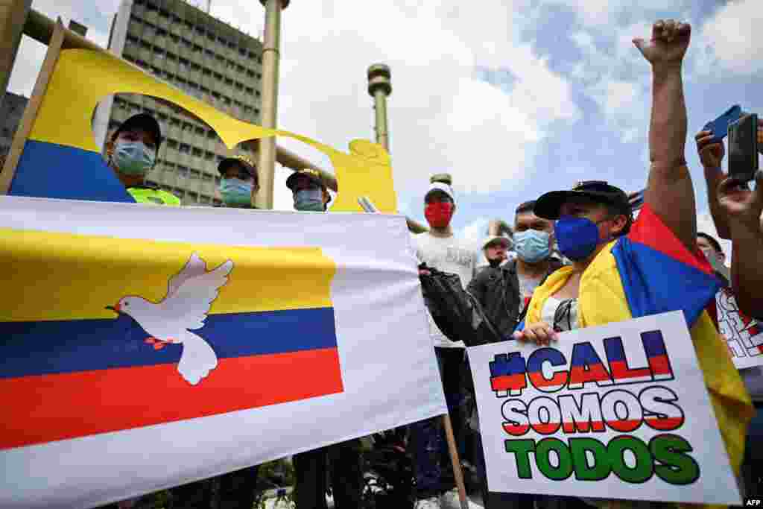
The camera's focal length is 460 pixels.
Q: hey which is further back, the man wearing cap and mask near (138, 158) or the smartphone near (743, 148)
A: the man wearing cap and mask
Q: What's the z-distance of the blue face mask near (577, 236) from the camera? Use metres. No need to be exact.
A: roughly 1.19 metres
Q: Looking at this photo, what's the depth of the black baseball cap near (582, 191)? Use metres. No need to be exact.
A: roughly 1.19 metres
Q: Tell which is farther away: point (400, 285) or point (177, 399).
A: point (400, 285)
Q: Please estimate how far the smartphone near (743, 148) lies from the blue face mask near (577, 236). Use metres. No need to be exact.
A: roughly 0.43 metres
